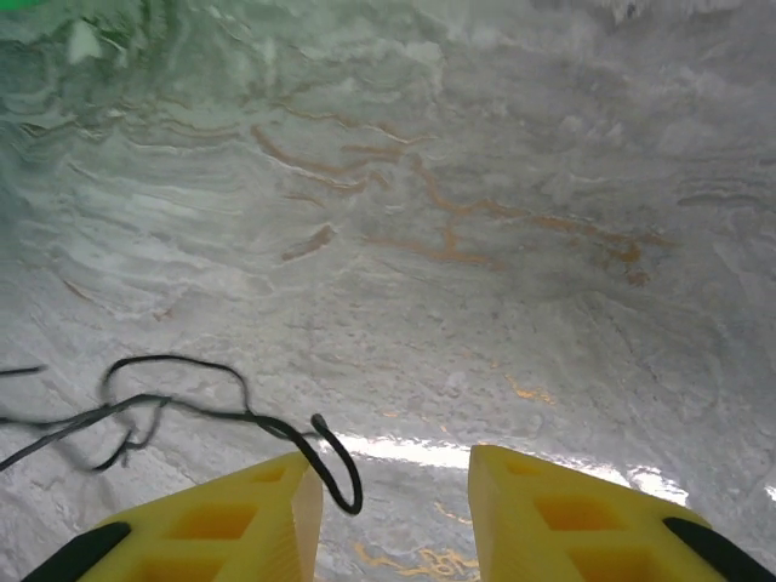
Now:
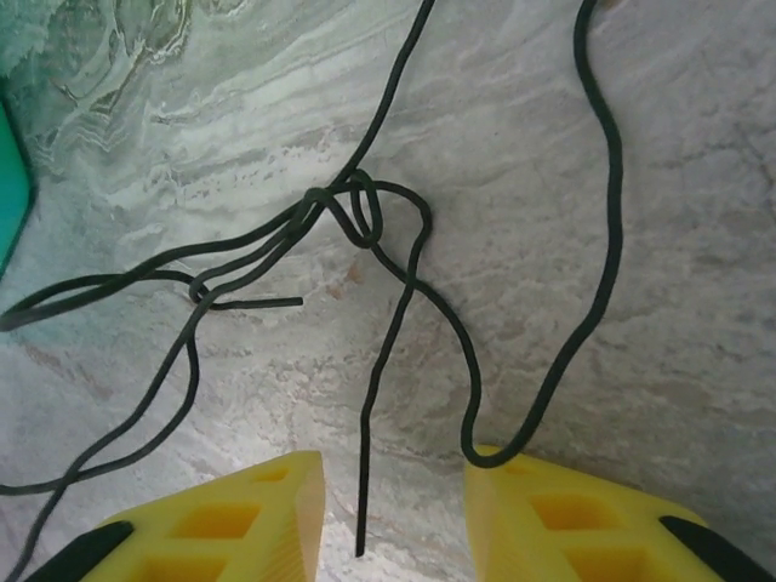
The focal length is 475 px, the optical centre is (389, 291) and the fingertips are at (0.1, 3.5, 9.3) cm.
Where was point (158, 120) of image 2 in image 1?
[73, 168]
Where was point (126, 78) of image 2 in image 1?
[55, 127]
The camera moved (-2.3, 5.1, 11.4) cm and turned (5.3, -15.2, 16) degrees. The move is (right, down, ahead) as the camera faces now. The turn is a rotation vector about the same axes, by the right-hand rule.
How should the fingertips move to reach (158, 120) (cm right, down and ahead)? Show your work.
Same point in image 1: (73, 168)
Lens distortion: small
Corrected for the turn = (73, 168) rotated by (-5.3, 15.2, -16) degrees = (220, 289)
Shift in y = 289 - 120 = 169 px
Pixels from centre = 289 - 291 = -2 px
Depth = (focal length * move down - pixels from centre * move ahead) / shift = (475 * 5.1 - (-2) * 11.4) / 169 = (2422.5 - (-22.8)) / 169 = 2445.3 / 169 = 14.5 cm
Right of the camera = (x - centre x) * depth / focal length = (158 - 389) * 14.5 / 475 = -7.1 cm
Down from the camera = (y - centre y) * depth / focal length = (120 - 291) * 14.5 / 475 = -5.2 cm
Offset = (right, down, depth) - fingertips = (-7.1, -5.2, 14.5) - (0.1, 3.5, 9.3) = (-7.2, -8.7, 5.2) cm
Between the fingers? no
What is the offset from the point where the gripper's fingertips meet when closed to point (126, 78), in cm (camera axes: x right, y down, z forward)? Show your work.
Same point in image 1: (55, 127)
Lens distortion: small
Corrected for the turn = (55, 127) rotated by (-5.3, 15.2, -16) degrees = (199, 260)
Shift in y = 260 - 78 = 182 px
Pixels from centre = 260 - 291 = -31 px
Depth = (focal length * move down - pixels from centre * move ahead) / shift = (475 * 5.1 - (-31) * 11.4) / 182 = (2422.5 - (-353.4)) / 182 = 2775.9 / 182 = 15.3 cm
Right of the camera = (x - centre x) * depth / focal length = (126 - 389) * 15.3 / 475 = -8.5 cm
Down from the camera = (y - centre y) * depth / focal length = (78 - 291) * 15.3 / 475 = -6.9 cm
Offset = (right, down, depth) - fingertips = (-8.5, -6.9, 15.3) - (0.1, 3.5, 9.3) = (-8.6, -10.4, 6.0) cm
Between the fingers? no
